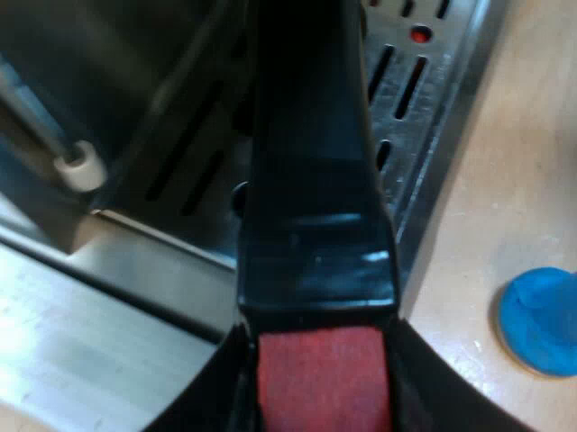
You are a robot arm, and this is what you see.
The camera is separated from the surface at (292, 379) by 7.9cm.
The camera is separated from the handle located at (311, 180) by 9.1cm.
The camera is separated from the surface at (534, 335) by 24.3cm.
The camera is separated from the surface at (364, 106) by 10.1cm.
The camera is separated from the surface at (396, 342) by 9.7cm.
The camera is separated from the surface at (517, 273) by 27.1cm.
